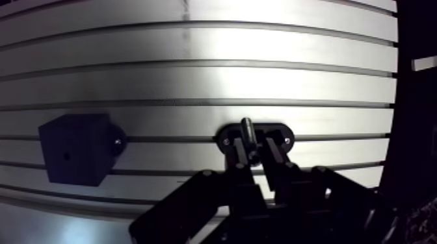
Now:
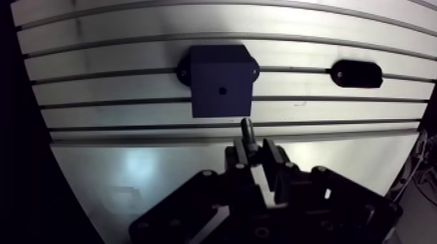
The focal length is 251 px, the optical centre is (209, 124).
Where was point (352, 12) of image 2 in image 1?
[239, 63]
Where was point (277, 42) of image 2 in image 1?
[143, 109]
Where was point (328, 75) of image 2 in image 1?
[214, 144]
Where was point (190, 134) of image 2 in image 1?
[78, 205]
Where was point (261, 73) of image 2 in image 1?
[129, 143]
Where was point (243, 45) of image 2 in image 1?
[105, 114]
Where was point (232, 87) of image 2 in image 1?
[75, 155]
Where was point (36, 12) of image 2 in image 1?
out of view
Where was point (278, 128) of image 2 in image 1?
hidden
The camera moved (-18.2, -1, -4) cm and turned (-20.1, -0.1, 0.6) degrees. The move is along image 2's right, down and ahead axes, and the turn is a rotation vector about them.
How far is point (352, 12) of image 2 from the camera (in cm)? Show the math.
In image 1: (239, 63)
Lens distortion: too large to triangulate
Estimated depth ≈ 30.7 cm
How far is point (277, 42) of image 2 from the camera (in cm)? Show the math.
In image 1: (143, 109)
Lens distortion: too large to triangulate
Estimated depth ≈ 33.2 cm
